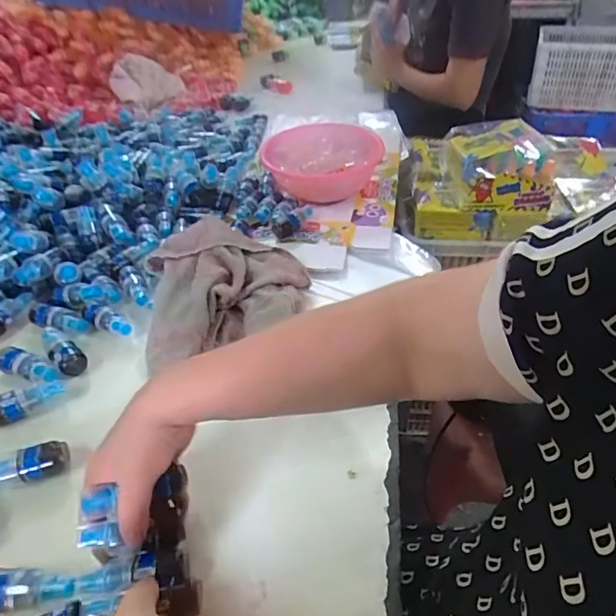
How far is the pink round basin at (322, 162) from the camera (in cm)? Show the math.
Opposite edges: (260, 161), (385, 153)
Real size ≈ 23.1 cm
Size in pixels = √((385 - 260)² + (161 - 153)²) = 125 px
Focal length ≈ 480 px
Distance from the camera = focal length · real size / size in pixels = 480 · 23.1 / 125 = 88.7 cm
